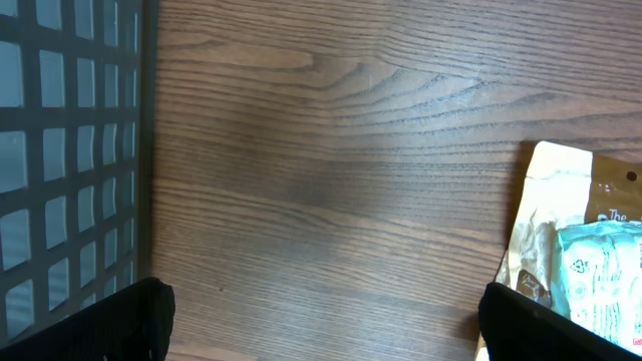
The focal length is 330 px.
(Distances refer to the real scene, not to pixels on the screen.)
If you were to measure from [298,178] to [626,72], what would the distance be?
0.262 meters

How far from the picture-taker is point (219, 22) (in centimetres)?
25.9

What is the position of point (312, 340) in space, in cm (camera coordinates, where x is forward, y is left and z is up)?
(31.0, 1.0, -15.2)

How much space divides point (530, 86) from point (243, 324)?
0.324 metres

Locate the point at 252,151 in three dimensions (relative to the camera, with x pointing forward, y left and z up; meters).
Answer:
(0.278, 0.060, 0.025)

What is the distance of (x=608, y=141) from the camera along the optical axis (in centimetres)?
25.0

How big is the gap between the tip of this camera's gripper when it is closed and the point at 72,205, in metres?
0.165

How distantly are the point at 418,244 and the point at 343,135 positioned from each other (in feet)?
0.373

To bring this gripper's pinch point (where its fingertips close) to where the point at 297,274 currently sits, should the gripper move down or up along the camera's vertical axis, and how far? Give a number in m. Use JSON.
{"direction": "down", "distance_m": 0.051}

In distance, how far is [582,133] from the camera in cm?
25.1

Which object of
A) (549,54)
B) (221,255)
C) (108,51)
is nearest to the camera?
(108,51)

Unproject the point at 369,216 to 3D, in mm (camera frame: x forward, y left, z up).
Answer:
(280, -40, -30)

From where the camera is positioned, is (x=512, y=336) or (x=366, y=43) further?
(x=366, y=43)

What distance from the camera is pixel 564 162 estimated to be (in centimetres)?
23.8

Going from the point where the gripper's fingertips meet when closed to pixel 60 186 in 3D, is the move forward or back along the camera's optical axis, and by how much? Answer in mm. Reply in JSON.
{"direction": "forward", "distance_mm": 76}

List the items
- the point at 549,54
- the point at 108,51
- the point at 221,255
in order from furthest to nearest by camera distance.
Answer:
1. the point at 221,255
2. the point at 549,54
3. the point at 108,51

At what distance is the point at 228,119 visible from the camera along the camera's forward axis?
0.899 ft

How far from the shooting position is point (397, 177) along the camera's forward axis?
271 millimetres

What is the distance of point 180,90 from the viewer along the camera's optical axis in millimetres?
273

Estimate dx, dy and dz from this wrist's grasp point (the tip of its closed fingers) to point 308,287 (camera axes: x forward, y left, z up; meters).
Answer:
(0.204, 0.012, -0.063)

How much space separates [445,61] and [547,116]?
0.296 feet

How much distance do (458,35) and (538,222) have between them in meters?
0.151

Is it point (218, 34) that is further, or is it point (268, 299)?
point (268, 299)

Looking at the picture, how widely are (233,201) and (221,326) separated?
0.129m

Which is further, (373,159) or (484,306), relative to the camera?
(373,159)

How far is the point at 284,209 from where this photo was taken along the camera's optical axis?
0.286m

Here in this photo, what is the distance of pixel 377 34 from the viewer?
25.0cm
